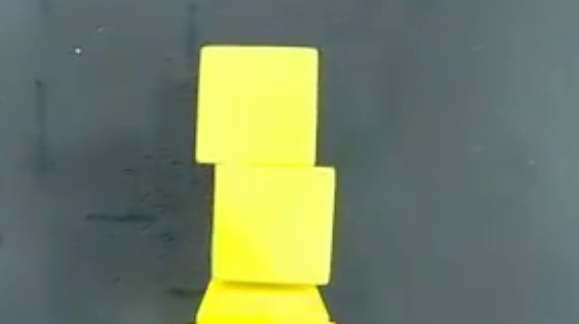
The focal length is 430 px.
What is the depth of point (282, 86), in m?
0.11
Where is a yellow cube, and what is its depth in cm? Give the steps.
Position in the image: (255, 119)
Opposite edges: (199, 104), (317, 107)
Span in pixels = √((317 - 199)² + (107 - 104)²) = 118 px
Physical span ≈ 3.0 cm
Distance = focal length × physical span / span in pixels = 430 × 3.0 / 118 = 10.9 cm
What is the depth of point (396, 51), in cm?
19.3
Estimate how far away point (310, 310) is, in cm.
10.2
